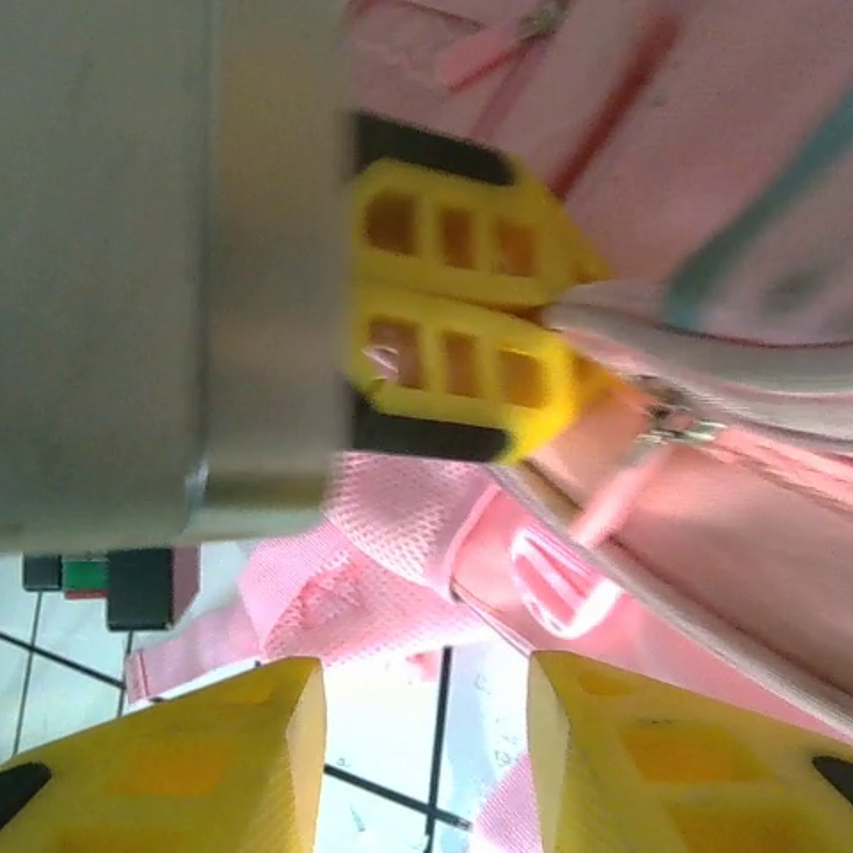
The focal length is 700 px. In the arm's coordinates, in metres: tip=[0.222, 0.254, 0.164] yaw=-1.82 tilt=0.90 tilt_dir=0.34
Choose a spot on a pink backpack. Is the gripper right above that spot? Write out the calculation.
Pink backpack: at (750, 532)
Spot straight below the gripper: (652, 653)
Error right in the picture: about 0.034 m
Error up in the picture: about 0.022 m
Picture right, in the arm's axes = (cos(yaw), sin(yaw)) = (cos(-1.82), sin(-1.82)) = (-0.247, -0.969)
Picture up, in the arm's axes = (-sin(yaw), cos(yaw)) = (0.969, -0.247)
Move = error right * picture right + error up * picture up = 0.034 * (-0.247, -0.969) + 0.022 * (0.969, -0.247) = (0.013, -0.038) m
New position = tip + move = (0.222, 0.254) + (0.013, -0.038) = (0.235, 0.216) m
Distance to move = sqrt(0.013^2 + (-0.038)^2) = 0.040 m
Lined up (within 0.02 m)? 0.040 >= 0.02, so no
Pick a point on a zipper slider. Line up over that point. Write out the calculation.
Zipper slider: at (498, 43)
Spot straight below the gripper: (652, 653)
Error right in the picture: about -0.022 m
Error up in the picture: about 0.175 m
Picture right, in the arm's axes = (cos(yaw), sin(yaw)) = (cos(-1.82), sin(-1.82)) = (-0.247, -0.969)
Picture up, in the arm's axes = (-sin(yaw), cos(yaw)) = (0.969, -0.247)
Move = error right * picture right + error up * picture up = -0.022 * (-0.247, -0.969) + 0.175 * (0.969, -0.247) = (0.175, -0.022) m
New position = tip + move = (0.222, 0.254) + (0.175, -0.022) = (0.397, 0.232) m
Distance to move = sqrt(0.175^2 + (-0.022)^2) = 0.176 m
Lined up already (within 0.02 m)? 0.176 >= 0.02, so no
